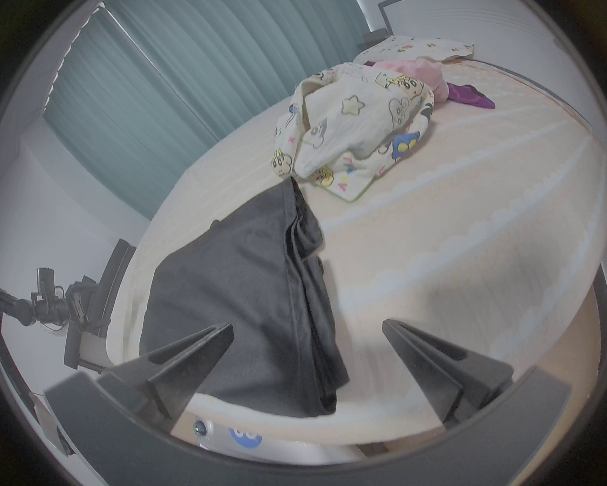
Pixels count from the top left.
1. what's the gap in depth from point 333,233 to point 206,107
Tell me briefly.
Estimated 89.9 centimetres.
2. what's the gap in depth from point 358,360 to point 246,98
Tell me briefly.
Estimated 98.9 centimetres.
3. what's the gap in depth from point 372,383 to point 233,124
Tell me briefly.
Estimated 115.7 centimetres.
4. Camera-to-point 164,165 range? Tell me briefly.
I'd estimate 136.9 centimetres.
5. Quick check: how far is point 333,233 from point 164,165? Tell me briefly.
That's roughly 215.1 centimetres.
